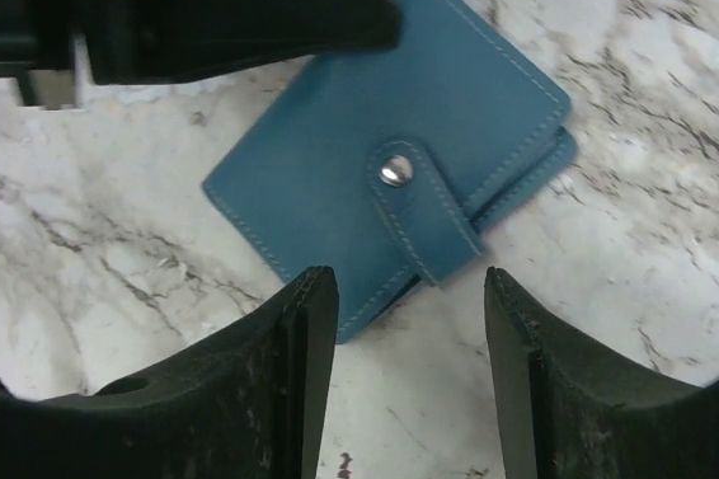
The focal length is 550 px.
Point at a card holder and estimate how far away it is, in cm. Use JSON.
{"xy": [410, 139], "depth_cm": 16.9}
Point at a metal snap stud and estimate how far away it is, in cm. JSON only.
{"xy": [395, 173], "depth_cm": 16.6}
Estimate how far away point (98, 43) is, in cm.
12.0
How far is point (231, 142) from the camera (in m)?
0.204
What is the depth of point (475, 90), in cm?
16.6
